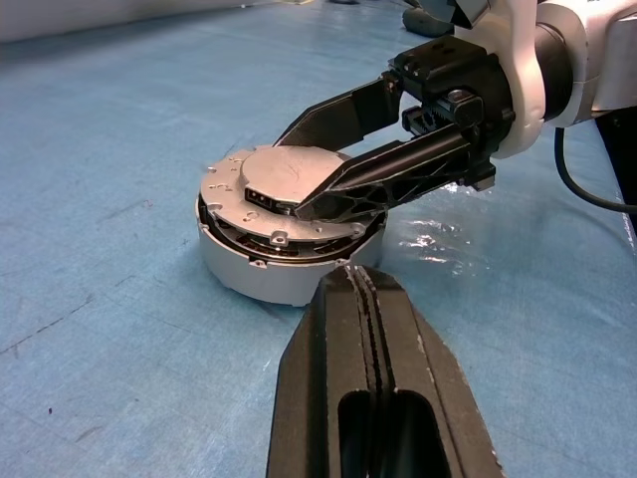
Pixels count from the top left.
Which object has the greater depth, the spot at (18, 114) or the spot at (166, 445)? the spot at (18, 114)
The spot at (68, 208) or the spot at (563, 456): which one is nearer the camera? the spot at (563, 456)
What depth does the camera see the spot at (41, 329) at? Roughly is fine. 164 mm
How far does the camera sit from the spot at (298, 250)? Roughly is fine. 166 mm
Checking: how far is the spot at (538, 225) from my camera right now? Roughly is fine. 248 mm
